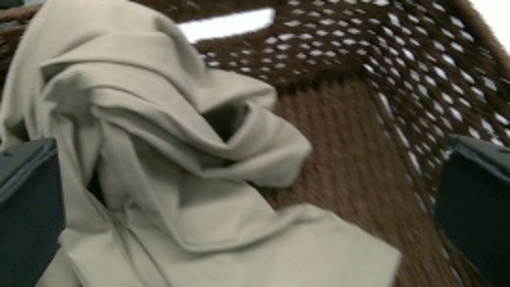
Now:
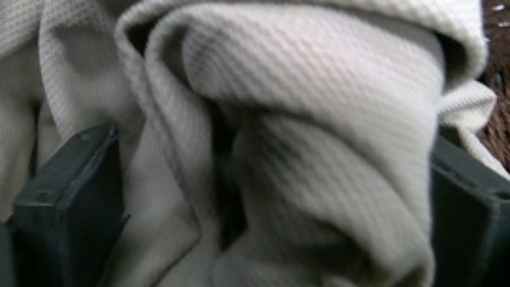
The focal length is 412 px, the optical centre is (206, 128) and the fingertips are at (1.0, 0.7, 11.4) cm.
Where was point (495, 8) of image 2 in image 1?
[266, 49]
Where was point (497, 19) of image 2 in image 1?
[273, 55]
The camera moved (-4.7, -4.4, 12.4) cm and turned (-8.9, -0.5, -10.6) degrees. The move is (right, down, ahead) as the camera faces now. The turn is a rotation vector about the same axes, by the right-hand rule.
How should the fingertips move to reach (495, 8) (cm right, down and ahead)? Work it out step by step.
Same point in image 1: (266, 49)
Lens distortion: small
Corrected for the turn = (266, 49) rotated by (8.9, 0.5, 10.6) degrees = (292, -6)
Disparity in x = 292 - 495 = -203 px
Pixels from centre = 292 - 206 = 86 px
Depth = (focal length * move right - pixels from centre * move ahead) / disparity = (412 * (-4.7) - 86 * 12.4) / (-203) = (-1936.4 - 1066.4) / (-203) = -3002.8 / (-203) = 14.8 cm
Right of the camera = (x - centre x) * depth / focal length = (495 - 206) * 14.8 / 412 = 10.4 cm
Down from the camera = (y - centre y) * depth / focal length = (8 - 128) * 14.8 / 412 = -4.3 cm
Offset = (right, down, depth) - fingertips = (10.4, -4.3, 14.8) - (1.0, 0.7, 11.4) = (9.4, -5.0, 3.4) cm
Would closing now pinch that exact spot? no
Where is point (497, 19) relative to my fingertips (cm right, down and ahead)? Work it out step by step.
Same point in image 1: (273, 55)
Lens distortion: small
Corrected for the turn = (273, 55) rotated by (8.9, 0.5, 10.6) degrees = (298, 2)
Disparity in x = 298 - 497 = -199 px
Pixels from centre = 298 - 206 = 92 px
Depth = (focal length * move right - pixels from centre * move ahead) / disparity = (412 * (-4.7) - 92 * 12.4) / (-199) = (-1936.4 - 1140.8) / (-199) = -3077.2 / (-199) = 15.5 cm
Right of the camera ≈ 11.1 cm
Down from the camera ≈ -4.2 cm
Offset = (right, down, depth) - fingertips = (11.1, -4.2, 15.5) - (1.0, 0.7, 11.4) = (10.1, -4.9, 4.1) cm
Would closing now pinch that exact spot? no
